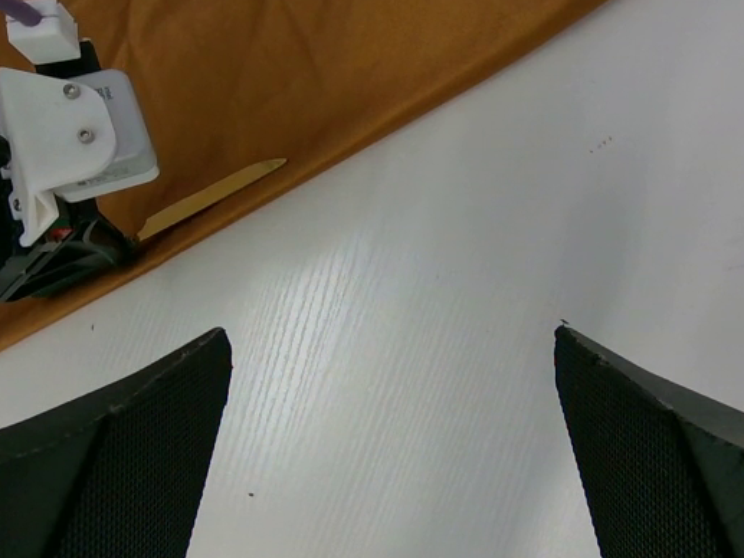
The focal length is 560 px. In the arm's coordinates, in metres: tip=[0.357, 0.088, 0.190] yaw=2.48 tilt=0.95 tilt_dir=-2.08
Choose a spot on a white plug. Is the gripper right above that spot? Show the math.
White plug: pixel (48, 32)
Going straight down, the gripper lands at: (458, 311)
Gap right in the image ≈ -0.134 m
Gap up in the image ≈ 0.106 m
Image right, in the arm's axes = (cos(yaw), sin(yaw)) = (cos(2.48), sin(2.48)) = (-0.789, 0.614)
Image up, in the arm's axes = (-sin(yaw), cos(yaw)) = (-0.614, -0.789)
Move = gap right · image right + gap up · image up = -0.134 · (-0.789, 0.614) + 0.106 · (-0.614, -0.789) = (0.041, -0.166) m
Target = tip + move = (0.357, 0.088) + (0.041, -0.166) = (0.398, -0.078) m
Distance to move = √(0.041² + (-0.166)²) = 0.171 m
Lined up (within 0.02 m)? 0.171 ≥ 0.02, so no
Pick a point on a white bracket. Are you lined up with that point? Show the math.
White bracket: pixel (75, 135)
Going straight down, the gripper lands at: (458, 311)
Gap right in the image ≈ -0.127 m
Gap up in the image ≈ 0.069 m
Image right, in the arm's axes = (cos(yaw), sin(yaw)) = (cos(2.48), sin(2.48)) = (-0.789, 0.614)
Image up, in the arm's axes = (-sin(yaw), cos(yaw)) = (-0.614, -0.789)
Move = gap right · image right + gap up · image up = -0.127 · (-0.789, 0.614) + 0.069 · (-0.614, -0.789) = (0.058, -0.132) m
Target = tip + move = (0.357, 0.088) + (0.058, -0.132) = (0.415, -0.044) m
Distance to move = √(0.058² + (-0.132)²) = 0.144 m
Lined up (within 0.02 m)? 0.144 ≥ 0.02, so no
